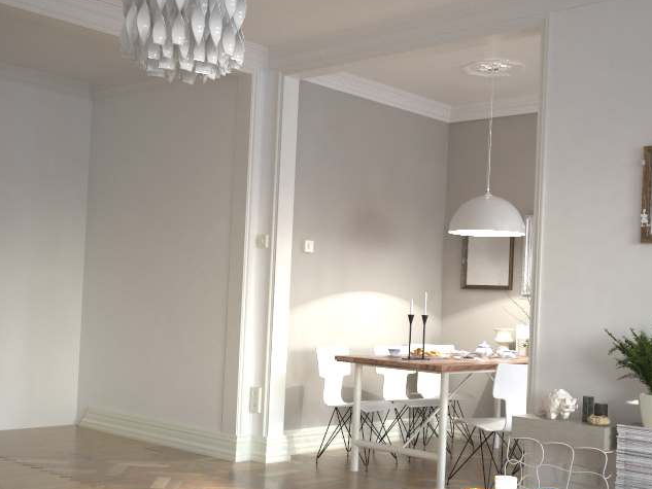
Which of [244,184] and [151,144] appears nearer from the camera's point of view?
[244,184]

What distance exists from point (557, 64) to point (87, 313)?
4.38 m

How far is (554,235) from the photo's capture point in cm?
474

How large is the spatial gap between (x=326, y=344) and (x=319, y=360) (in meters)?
0.54

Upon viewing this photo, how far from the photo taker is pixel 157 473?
18.2 feet

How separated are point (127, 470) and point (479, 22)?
3.38 m

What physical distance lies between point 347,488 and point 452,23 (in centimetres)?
276

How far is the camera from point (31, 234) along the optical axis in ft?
23.5

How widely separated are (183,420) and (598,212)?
3.37 m

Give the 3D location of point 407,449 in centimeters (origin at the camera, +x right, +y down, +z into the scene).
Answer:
(50, 127, 562)

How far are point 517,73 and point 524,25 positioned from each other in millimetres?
1609

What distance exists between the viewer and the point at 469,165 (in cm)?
771

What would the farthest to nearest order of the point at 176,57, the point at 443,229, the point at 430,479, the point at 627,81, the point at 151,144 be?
the point at 443,229 > the point at 151,144 > the point at 430,479 > the point at 627,81 > the point at 176,57

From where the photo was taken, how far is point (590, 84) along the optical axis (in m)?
4.67

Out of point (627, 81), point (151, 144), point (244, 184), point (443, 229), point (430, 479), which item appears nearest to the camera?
point (627, 81)

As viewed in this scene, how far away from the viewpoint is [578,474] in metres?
4.50

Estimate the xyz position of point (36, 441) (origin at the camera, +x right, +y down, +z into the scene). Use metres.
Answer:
(-2.09, 1.42, 6.53)

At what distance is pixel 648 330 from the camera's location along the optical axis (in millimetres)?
4353

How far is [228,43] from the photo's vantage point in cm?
256

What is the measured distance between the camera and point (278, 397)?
616cm

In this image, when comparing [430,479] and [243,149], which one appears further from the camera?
[243,149]

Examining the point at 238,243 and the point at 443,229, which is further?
the point at 443,229

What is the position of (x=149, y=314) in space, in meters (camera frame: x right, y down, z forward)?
(-1.32, 0.53, 6.85)
